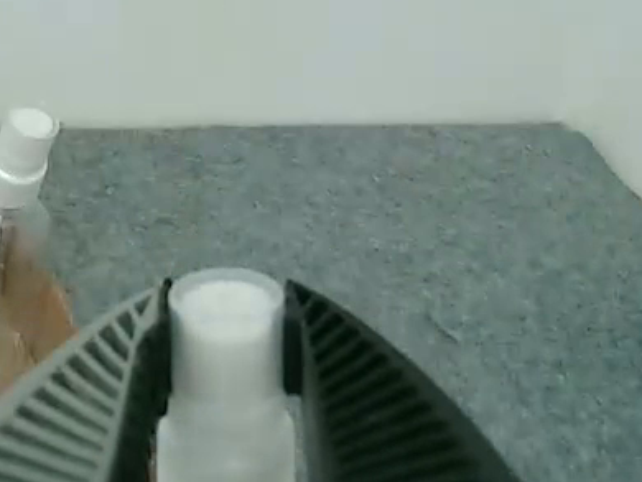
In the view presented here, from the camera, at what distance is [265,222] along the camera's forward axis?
1.626 feet

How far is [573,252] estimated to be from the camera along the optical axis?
60.3cm

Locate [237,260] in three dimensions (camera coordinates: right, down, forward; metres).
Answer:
(-0.051, 0.012, 0.457)

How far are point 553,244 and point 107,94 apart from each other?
0.360m

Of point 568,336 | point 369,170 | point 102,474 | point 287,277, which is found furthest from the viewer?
point 369,170

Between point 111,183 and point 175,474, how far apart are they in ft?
1.202

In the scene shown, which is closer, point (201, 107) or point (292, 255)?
point (292, 255)

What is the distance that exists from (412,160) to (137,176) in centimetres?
24.4

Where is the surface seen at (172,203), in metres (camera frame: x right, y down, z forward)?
(-0.097, -0.024, 0.476)

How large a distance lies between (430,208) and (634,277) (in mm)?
172

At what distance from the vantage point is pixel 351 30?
0.562 meters

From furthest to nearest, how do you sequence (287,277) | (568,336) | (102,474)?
(568,336), (287,277), (102,474)

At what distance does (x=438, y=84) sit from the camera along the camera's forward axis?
661mm

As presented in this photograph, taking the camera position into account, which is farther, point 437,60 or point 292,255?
point 437,60

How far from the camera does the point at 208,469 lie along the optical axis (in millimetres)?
128

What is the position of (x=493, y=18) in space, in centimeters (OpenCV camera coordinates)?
(14.7, -19.0, 63.4)

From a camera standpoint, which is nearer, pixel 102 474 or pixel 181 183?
pixel 102 474

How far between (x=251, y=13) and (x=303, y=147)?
11.8 centimetres

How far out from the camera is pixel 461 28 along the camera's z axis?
2.043ft

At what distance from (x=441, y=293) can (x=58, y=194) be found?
0.256 m

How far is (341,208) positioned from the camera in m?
0.539

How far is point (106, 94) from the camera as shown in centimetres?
49.7

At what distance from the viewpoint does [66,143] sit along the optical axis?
484mm
